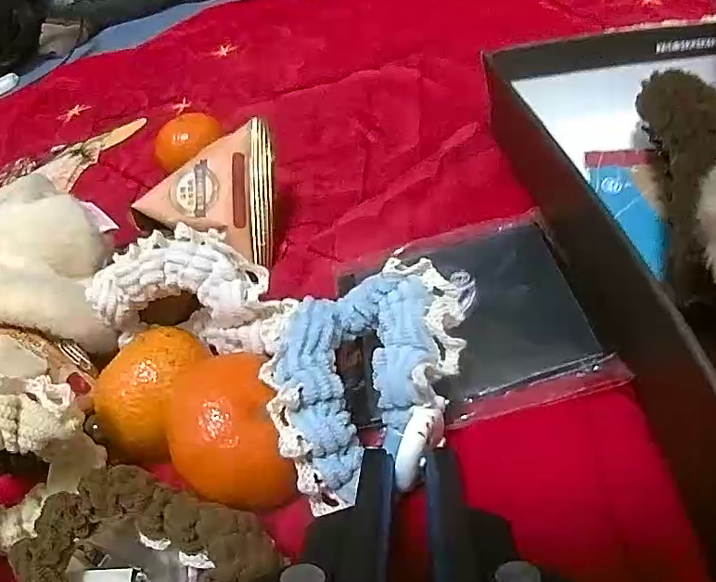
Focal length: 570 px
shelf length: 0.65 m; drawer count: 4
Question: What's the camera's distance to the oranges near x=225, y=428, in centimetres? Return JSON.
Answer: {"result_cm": 13}

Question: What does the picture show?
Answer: A gripper is at a blue scrunchie on a red cloth, among oranges, other scrunchies, a triangular package and an open dark box.

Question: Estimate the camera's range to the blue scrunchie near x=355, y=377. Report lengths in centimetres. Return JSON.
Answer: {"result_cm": 13}

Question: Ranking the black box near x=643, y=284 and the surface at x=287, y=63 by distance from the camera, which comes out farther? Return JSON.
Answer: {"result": "surface at x=287, y=63"}

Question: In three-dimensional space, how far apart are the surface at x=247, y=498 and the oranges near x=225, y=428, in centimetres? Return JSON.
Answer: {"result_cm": 2}

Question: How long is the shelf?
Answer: The shelf is 0.65 m long.

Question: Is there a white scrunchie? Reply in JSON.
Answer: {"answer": "yes"}

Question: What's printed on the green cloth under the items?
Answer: The cloth is red, not green.

